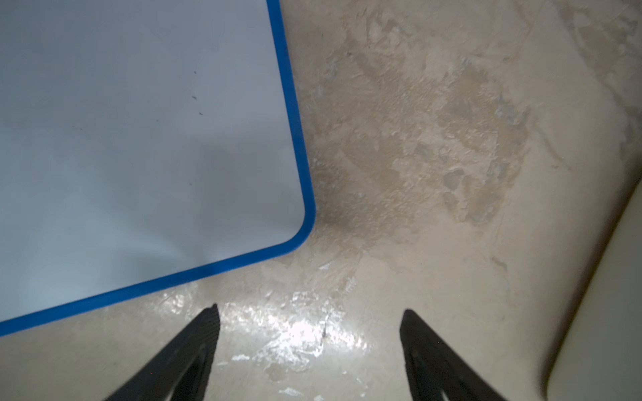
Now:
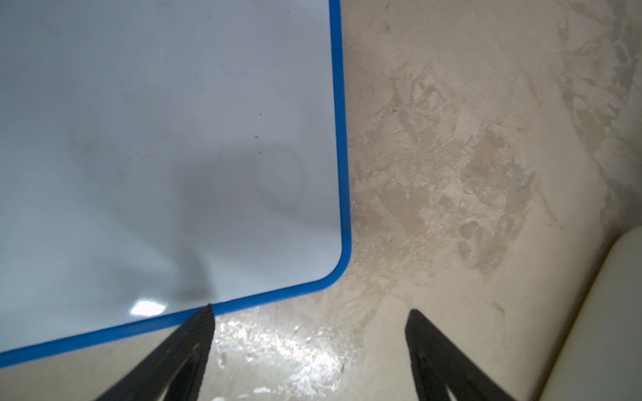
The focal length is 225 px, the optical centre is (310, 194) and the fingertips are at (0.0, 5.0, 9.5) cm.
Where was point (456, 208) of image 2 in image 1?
[436, 156]
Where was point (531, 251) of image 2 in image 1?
[533, 198]
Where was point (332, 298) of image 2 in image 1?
[303, 262]
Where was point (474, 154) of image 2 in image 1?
[451, 93]
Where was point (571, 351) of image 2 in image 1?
[591, 306]
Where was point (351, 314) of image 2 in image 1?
[326, 277]
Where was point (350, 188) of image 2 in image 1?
[307, 145]
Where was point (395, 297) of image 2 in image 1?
[375, 257]
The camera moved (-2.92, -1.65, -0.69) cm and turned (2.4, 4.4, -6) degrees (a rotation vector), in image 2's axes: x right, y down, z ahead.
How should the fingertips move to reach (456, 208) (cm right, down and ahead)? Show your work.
In image 1: (436, 156)
Lens distortion: small
Corrected for the turn = (436, 156) rotated by (-2.4, -4.4, 6) degrees = (416, 179)
Shift in x = 416 - 456 = -40 px
Pixels from centre = 416 - 310 = 106 px
Depth = (focal length · move right - pixels from centre · move ahead) / shift = (225 · (-2.92) - 106 · (-0.69)) / (-40) = (-657 - (-73.14)) / (-40) = -583.86 / (-40) = 14.6 cm
Right of the camera = (x - centre x) · depth / focal length = (456 - 310) · 14.6 / 225 = 9.5 cm
Down from the camera = (y - centre y) · depth / focal length = (208 - 194) · 14.6 / 225 = 0.9 cm
Offset = (right, down, depth) - fingertips = (9.5, 0.9, 14.6) - (0.0, 5.0, 9.5) = (9.5, -4.1, 5.1) cm
Between the fingers? no
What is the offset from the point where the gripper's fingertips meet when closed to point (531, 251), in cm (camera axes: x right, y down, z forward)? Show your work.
In image 1: (533, 198)
Lens distortion: small
Corrected for the turn = (533, 198) rotated by (-2.4, -4.4, 6) degrees = (500, 228)
Shift in x = 500 - 531 = -31 px
Pixels from centre = 500 - 310 = 190 px
Depth = (focal length · move right - pixels from centre · move ahead) / shift = (225 · (-2.92) - 190 · (-0.69)) / (-31) = (-657 - (-131.1)) / (-31) = -525.9 / (-31) = 17.0 cm
Right of the camera ≈ 16.7 cm
Down from the camera ≈ 4.0 cm
Offset = (right, down, depth) - fingertips = (16.7, 4.0, 17.0) - (0.0, 5.0, 9.5) = (16.7, -1.0, 7.5) cm
Between the fingers? no
